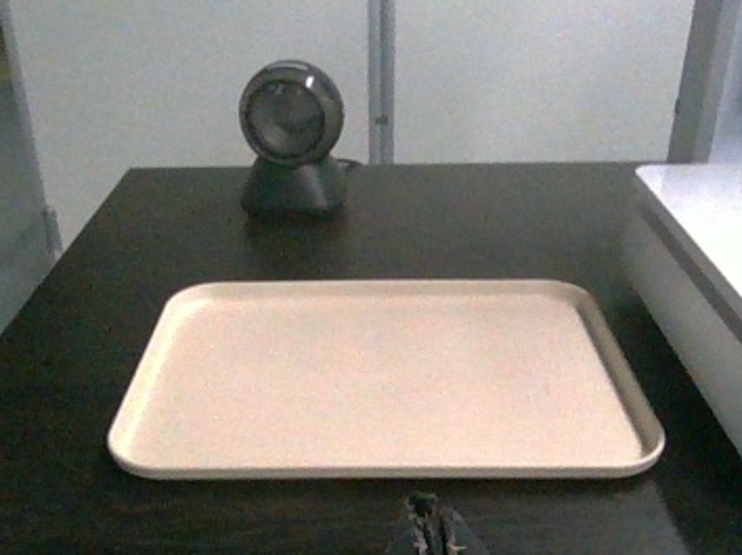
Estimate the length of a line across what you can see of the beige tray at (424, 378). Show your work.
Actual size ~ 30.1 cm
Endpoints: (132, 380), (631, 378)
Size in the image = sqrt((631 - 132)**2 + (380 - 378)**2) = 499 px
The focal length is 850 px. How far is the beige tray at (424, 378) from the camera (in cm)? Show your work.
Distance from the camera = focal length * actual size / size in the image = 850 * 30.1 / 499 = 51.3 cm
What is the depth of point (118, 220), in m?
0.762
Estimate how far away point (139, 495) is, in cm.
43.6
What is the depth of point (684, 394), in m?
0.499
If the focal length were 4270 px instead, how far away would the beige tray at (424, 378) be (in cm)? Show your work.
Distance from the camera = focal length * actual size / size in the image = 4270 * 30.1 / 499 = 257.6 cm
